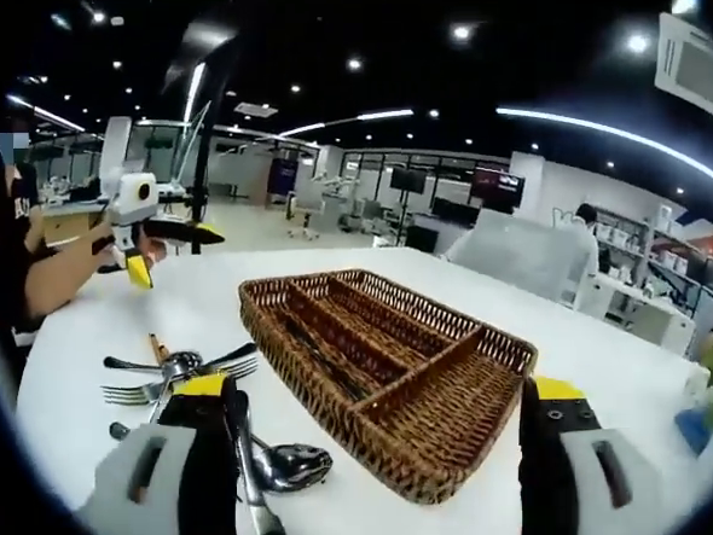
**What distance separates the point at x=374, y=150 from the utensils near x=183, y=364?
(A) 1109.3 centimetres
(B) 598.5 centimetres
(C) 2055.9 centimetres**
(B) 598.5 centimetres

**What's the distance between the point at x=212, y=168 and the point at x=242, y=419?
(A) 585.6 centimetres
(B) 1275.1 centimetres**
(A) 585.6 centimetres

**Camera distance of the point at x=261, y=374?
(A) 87.2 centimetres
(B) 25.1 centimetres
(C) 46.8 centimetres
(D) 162.6 centimetres**
(B) 25.1 centimetres

**depth from camera for the point at x=242, y=419
(A) 56.8 centimetres
(B) 31.7 centimetres
(C) 17.7 centimetres
(D) 9.8 centimetres**
(C) 17.7 centimetres

**What's the distance to the tray near x=387, y=359 from the camera position?
(A) 24.7 centimetres
(B) 37.8 centimetres**
(A) 24.7 centimetres

